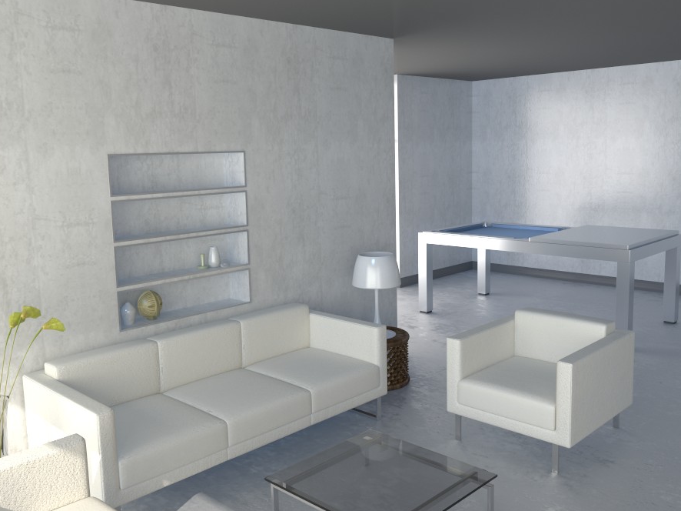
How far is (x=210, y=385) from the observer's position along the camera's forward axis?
3.82 metres

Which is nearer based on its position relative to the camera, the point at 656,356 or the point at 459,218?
the point at 656,356

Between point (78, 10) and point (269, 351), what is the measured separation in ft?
7.31

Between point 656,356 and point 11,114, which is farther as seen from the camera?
point 656,356

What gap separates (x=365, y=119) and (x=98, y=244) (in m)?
2.28

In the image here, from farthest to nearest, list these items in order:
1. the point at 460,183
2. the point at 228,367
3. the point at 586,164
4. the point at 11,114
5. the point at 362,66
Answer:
1. the point at 460,183
2. the point at 586,164
3. the point at 362,66
4. the point at 228,367
5. the point at 11,114

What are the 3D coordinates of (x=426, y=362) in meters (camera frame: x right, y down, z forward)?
(0.67, 0.84, 5.34)

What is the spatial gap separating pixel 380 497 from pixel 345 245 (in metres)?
2.40

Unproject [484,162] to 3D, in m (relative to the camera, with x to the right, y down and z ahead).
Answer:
(1.89, -1.22, 8.95)

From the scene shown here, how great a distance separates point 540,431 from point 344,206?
219 centimetres

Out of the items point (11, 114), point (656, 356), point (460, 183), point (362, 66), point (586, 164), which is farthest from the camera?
point (460, 183)

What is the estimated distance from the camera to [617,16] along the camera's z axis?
4561 millimetres

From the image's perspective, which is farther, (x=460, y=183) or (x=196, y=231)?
(x=460, y=183)

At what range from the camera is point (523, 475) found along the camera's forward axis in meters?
3.50

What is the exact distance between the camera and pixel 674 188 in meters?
7.36

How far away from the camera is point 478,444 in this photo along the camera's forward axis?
3872 millimetres

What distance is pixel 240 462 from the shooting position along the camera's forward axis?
3.72m

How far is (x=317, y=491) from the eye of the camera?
9.84ft

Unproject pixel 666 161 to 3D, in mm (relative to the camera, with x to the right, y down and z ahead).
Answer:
(3519, -1019, 7383)

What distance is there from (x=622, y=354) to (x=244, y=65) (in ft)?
9.26

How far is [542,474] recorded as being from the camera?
11.5 feet

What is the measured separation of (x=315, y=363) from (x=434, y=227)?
187 inches

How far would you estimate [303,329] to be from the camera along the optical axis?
14.8 ft
